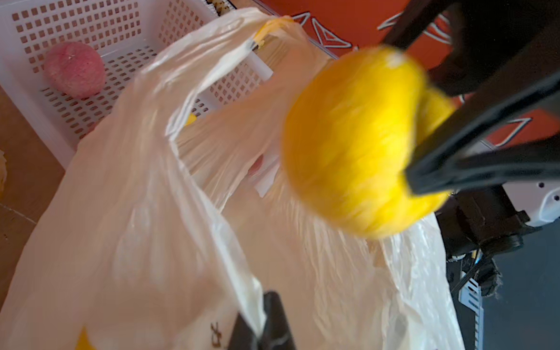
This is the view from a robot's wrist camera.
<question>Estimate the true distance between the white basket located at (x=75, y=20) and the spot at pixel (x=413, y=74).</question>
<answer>44.5 cm</answer>
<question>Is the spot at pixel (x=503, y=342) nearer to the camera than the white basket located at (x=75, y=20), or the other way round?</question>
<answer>The white basket located at (x=75, y=20)</answer>
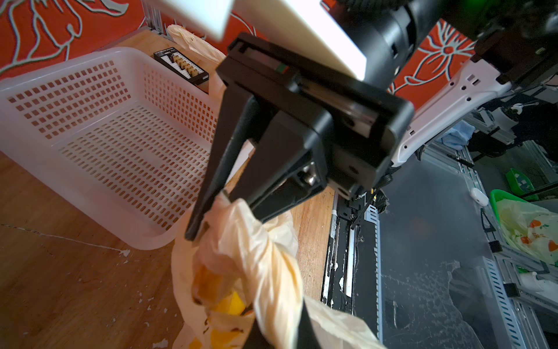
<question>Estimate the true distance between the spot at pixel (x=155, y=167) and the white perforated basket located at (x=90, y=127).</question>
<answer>15.2 cm</answer>
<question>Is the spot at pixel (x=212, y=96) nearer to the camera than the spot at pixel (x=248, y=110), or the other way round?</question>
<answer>The spot at pixel (x=248, y=110)</answer>
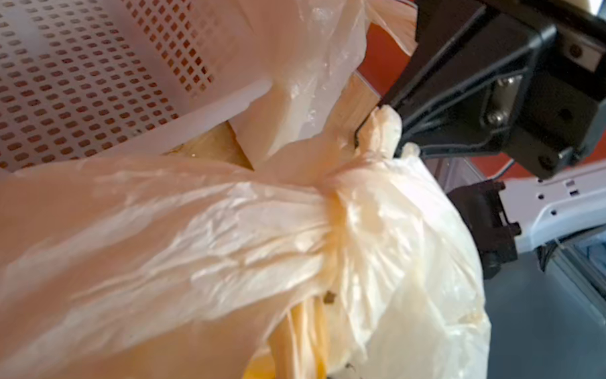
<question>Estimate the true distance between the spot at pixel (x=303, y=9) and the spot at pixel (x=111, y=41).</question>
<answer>20.4 cm</answer>
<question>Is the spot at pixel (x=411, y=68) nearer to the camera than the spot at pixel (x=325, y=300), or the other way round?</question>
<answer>The spot at pixel (x=325, y=300)</answer>
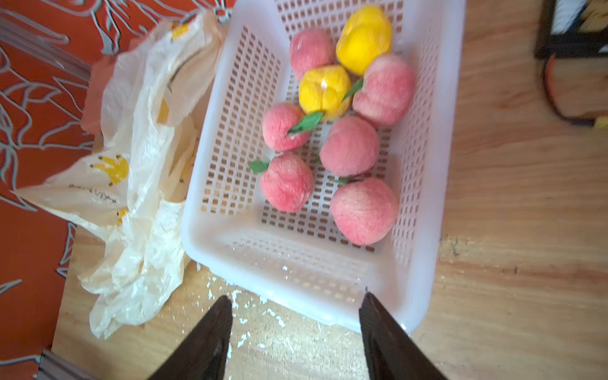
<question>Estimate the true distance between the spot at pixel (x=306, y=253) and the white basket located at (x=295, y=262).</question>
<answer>2.8 cm</answer>
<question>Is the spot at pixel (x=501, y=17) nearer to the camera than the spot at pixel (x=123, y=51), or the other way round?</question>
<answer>The spot at pixel (x=501, y=17)</answer>
